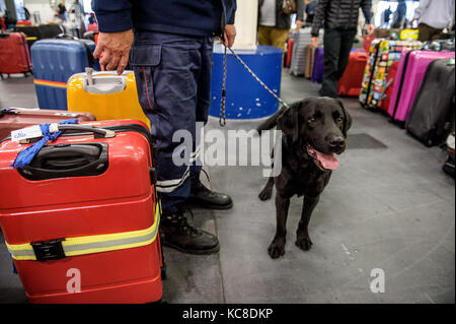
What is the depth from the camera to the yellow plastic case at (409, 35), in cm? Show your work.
Edges: (399, 34), (418, 34)
Real size across the view ≈ 29.3 cm
Size in pixels = 418 - 399 = 19 px
Focal length ≈ 280 px
Distance = focal length · real size / size in pixels = 280 · 29.3 / 19 = 431.8 cm
